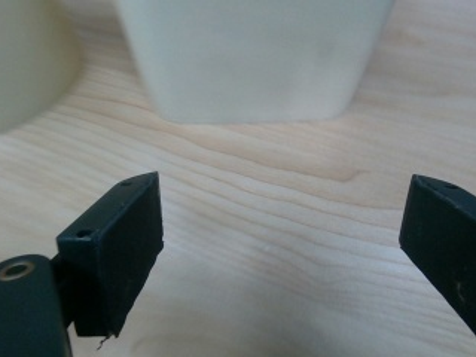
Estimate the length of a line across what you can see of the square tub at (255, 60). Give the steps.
Physical span ≈ 13.0 cm
Edges: (136, 61), (366, 61)
Span in the image = 366 − 136 = 230 px
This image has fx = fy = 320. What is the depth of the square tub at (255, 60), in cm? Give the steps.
Distance from the camera = focal length × physical span ÷ span in the image = 320 × 13.0 ÷ 230 = 18.1 cm
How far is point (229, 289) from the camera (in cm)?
15.1
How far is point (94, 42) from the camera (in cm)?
26.5
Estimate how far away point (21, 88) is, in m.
0.197
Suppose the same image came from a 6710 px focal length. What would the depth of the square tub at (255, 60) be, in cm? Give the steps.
Distance from the camera = focal length × physical span ÷ span in the image = 6710 × 13.0 ÷ 230 = 379.3 cm
